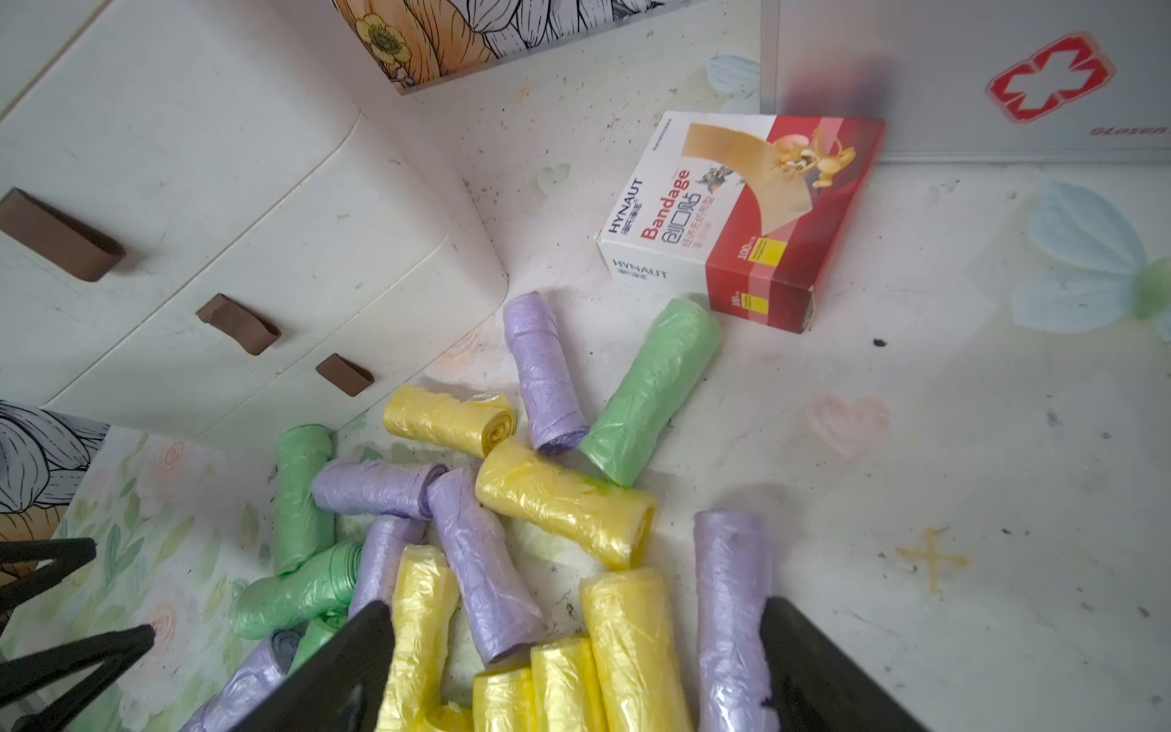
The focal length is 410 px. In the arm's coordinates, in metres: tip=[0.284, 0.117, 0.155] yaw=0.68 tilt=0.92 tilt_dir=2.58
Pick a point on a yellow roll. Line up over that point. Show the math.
Yellow roll: at (624, 598)
Spot straight below the gripper: (684, 587)
Gap right in the image ≈ -0.025 m
Gap up in the image ≈ -0.004 m
Image right, in the arm's axes = (cos(yaw), sin(yaw)) = (cos(0.68), sin(0.68)) = (0.778, 0.629)
Image up, in the arm's axes = (-sin(yaw), cos(yaw)) = (-0.629, 0.778)
Move = gap right × image right + gap up × image up = -0.025 × (0.778, 0.629) + (-0.004) × (-0.629, 0.778) = (-0.017, -0.019) m
Target = tip + move = (0.284, 0.117) + (-0.017, -0.019) = (0.267, 0.098) m
Length of the move = √((-0.017)² + (-0.019)²) = 0.025 m
Already lined up (within 0.02 m)? 0.025 ≥ 0.02, so no
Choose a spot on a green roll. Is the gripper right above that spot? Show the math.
Green roll: at (680, 344)
Spot straight below the gripper: (684, 587)
Gap right in the image ≈ 0.014 m
Gap up in the image ≈ 0.119 m
Image right, in the arm's axes = (cos(yaw), sin(yaw)) = (cos(0.68), sin(0.68)) = (0.778, 0.629)
Image up, in the arm's axes = (-sin(yaw), cos(yaw)) = (-0.629, 0.778)
Move = gap right × image right + gap up × image up = 0.014 × (0.778, 0.629) + 0.119 × (-0.629, 0.778) = (-0.064, 0.101) m
Target = tip + move = (0.284, 0.117) + (-0.064, 0.101) = (0.220, 0.218) m
Length of the move = √((-0.064)² + 0.101²) = 0.120 m
Lined up (within 0.02 m)? 0.120 ≥ 0.02, so no
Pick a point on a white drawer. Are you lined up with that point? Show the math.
White drawer: at (185, 113)
Spot straight below the gripper: (684, 587)
Gap right in the image ≈ -0.160 m
Gap up in the image ≈ 0.174 m
Image right, in the arm's axes = (cos(yaw), sin(yaw)) = (cos(0.68), sin(0.68)) = (0.778, 0.629)
Image up, in the arm's axes = (-sin(yaw), cos(yaw)) = (-0.629, 0.778)
Move = gap right × image right + gap up × image up = -0.160 × (0.778, 0.629) + 0.174 × (-0.629, 0.778) = (-0.234, 0.035) m
Target = tip + move = (0.284, 0.117) + (-0.234, 0.035) = (0.050, 0.152) m
Length of the move = √((-0.234)² + 0.035²) = 0.237 m
Lined up (within 0.02 m)? 0.237 ≥ 0.02, so no
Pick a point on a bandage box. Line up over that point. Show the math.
Bandage box: at (729, 217)
Spot straight below the gripper: (684, 587)
Gap right in the image ≈ 0.049 m
Gap up in the image ≈ 0.183 m
Image right, in the arm's axes = (cos(yaw), sin(yaw)) = (cos(0.68), sin(0.68)) = (0.778, 0.629)
Image up, in the arm's axes = (-sin(yaw), cos(yaw)) = (-0.629, 0.778)
Move = gap right × image right + gap up × image up = 0.049 × (0.778, 0.629) + 0.183 × (-0.629, 0.778) = (-0.077, 0.173) m
Target = tip + move = (0.284, 0.117) + (-0.077, 0.173) = (0.207, 0.290) m
Length of the move = √((-0.077)² + 0.173²) = 0.189 m
Already lined up (within 0.02 m)? 0.189 ≥ 0.02, so no
